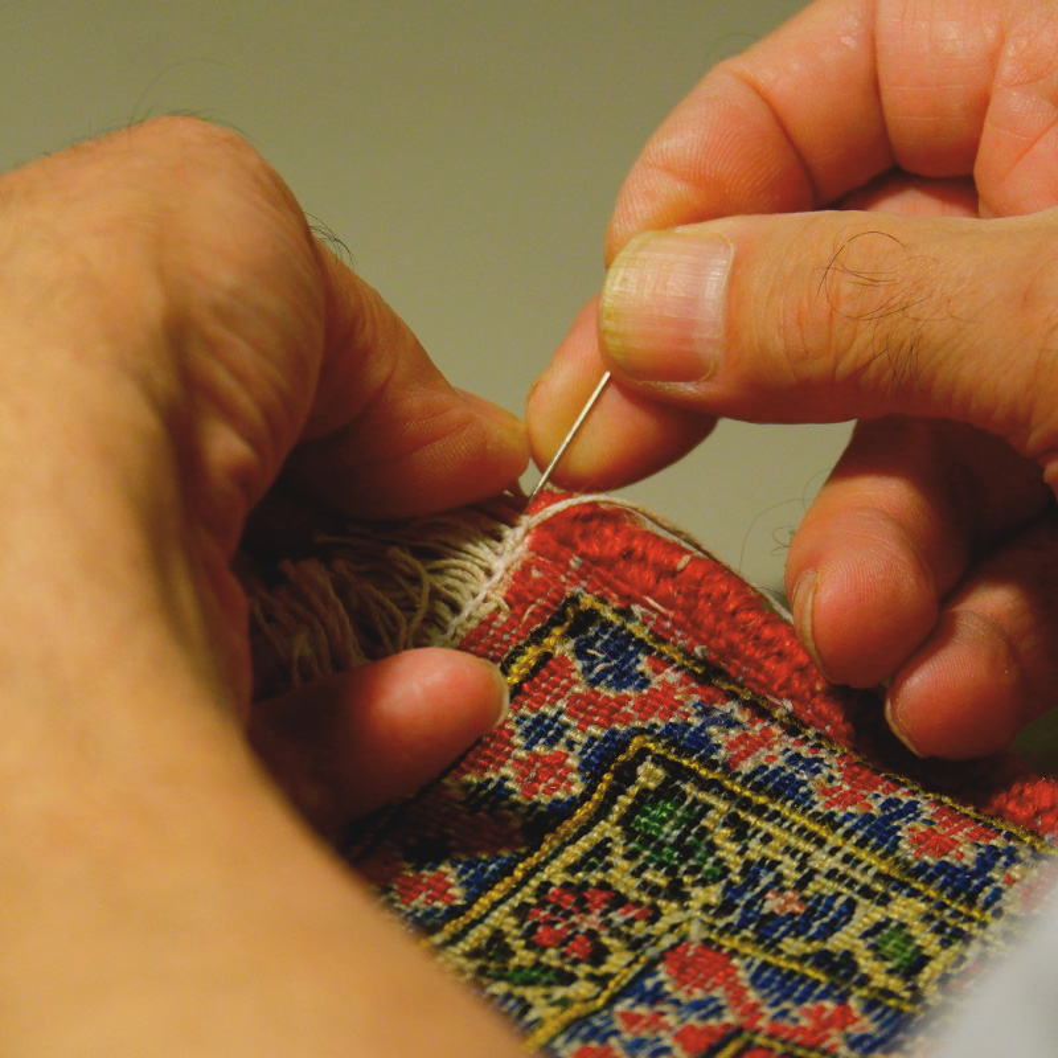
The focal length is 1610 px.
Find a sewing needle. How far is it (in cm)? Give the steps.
Location: (570, 435)
Edges: (529, 501), (609, 372)
Apparent size = √((609 - 529)² + (501 - 372)²) = 152 px
Physical size ≈ 1.7 cm
Distance = focal length · physical size / apparent size = 1610 · 1.7 / 152 = 18.0 cm
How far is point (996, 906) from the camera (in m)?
0.150
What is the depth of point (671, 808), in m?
0.154
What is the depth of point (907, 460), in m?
0.183
